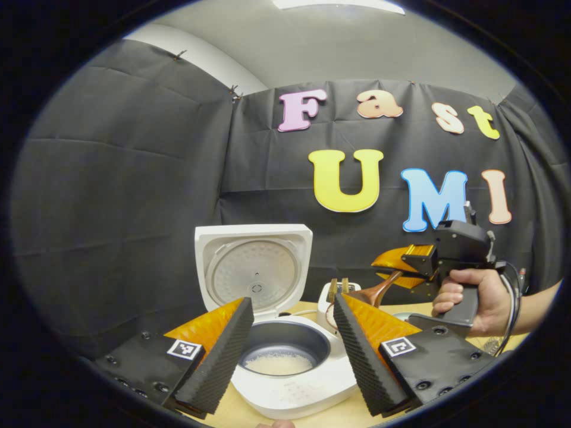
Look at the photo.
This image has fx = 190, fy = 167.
the point at (285, 195) depth estimate - 910 mm.
camera depth of the point at (179, 276) - 769 mm.
the point at (279, 78) distance from viewpoint - 1999 mm.
camera range gap the point at (380, 113) over the point at (226, 339) - 687 mm.
the point at (386, 235) camera range - 748 mm.
